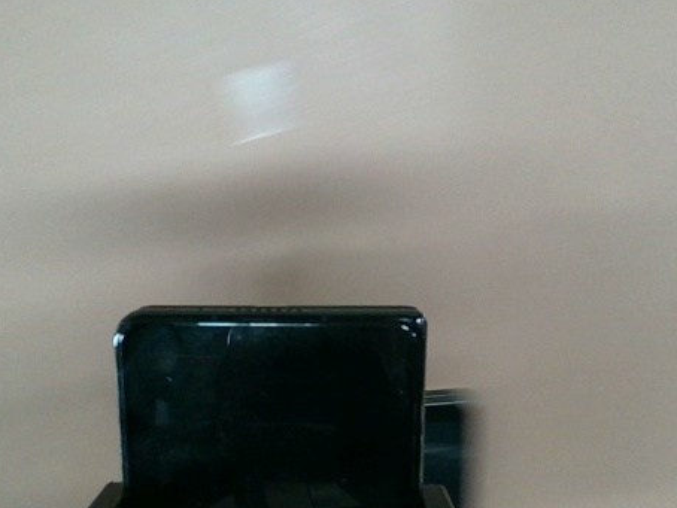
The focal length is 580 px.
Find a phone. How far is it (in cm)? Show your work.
Location: (272, 422)
Edges: (124, 472), (421, 472)
Span in the image = 421 − 124 = 297 px
Physical span ≈ 7.1 cm
Distance from the camera = focal length × physical span ÷ span in the image = 580 × 7.1 ÷ 297 = 13.9 cm
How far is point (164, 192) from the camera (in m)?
0.27
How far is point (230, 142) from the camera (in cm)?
26.3
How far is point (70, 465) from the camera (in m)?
0.30
